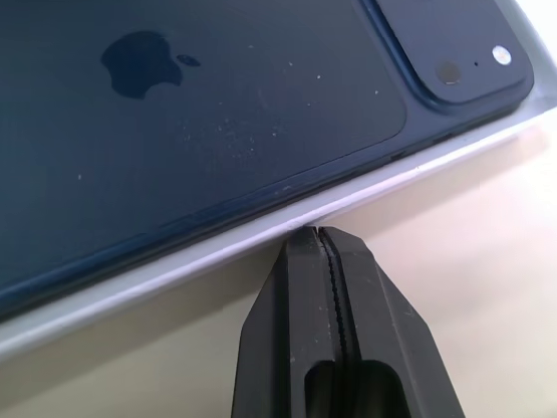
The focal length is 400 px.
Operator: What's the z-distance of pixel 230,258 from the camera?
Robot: 8.8 cm
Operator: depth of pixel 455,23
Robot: 10.8 cm
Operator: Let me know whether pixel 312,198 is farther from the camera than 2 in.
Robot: Yep
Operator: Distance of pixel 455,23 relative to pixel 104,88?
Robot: 9.3 cm
